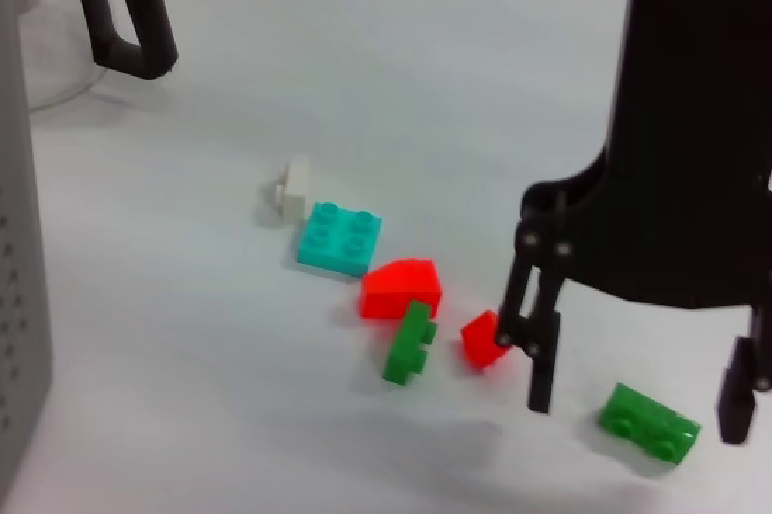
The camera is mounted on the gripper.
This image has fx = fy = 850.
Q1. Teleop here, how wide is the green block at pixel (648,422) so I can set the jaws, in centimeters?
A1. 1.7 cm

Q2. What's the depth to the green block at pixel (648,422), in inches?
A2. 12.1 in

